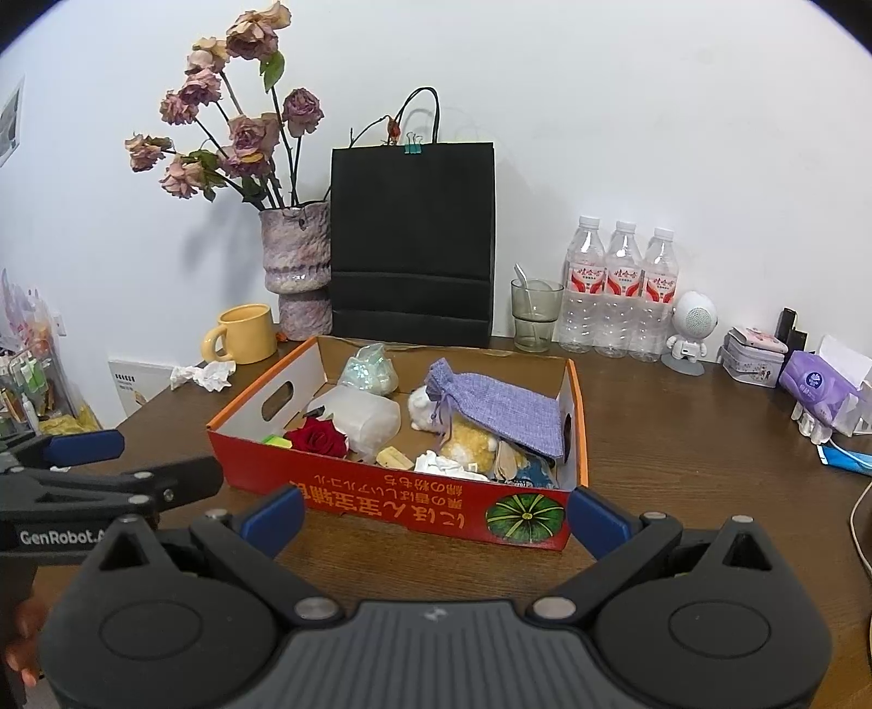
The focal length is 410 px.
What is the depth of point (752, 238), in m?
0.51
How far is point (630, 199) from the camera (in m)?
0.55
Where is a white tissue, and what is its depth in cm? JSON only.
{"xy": [213, 375], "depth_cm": 55.2}
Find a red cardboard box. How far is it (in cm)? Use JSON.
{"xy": [497, 513], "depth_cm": 29.5}
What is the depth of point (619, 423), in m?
0.47
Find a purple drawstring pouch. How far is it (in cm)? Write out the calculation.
Position in the image: (522, 417)
Edges: (426, 383), (561, 433)
Span in the image = √((561 − 426)² + (433 − 383)²) = 144 px
Physical span ≈ 13.7 cm
Depth = focal length × physical span ÷ span in the image = 410 × 13.7 ÷ 144 = 39.0 cm
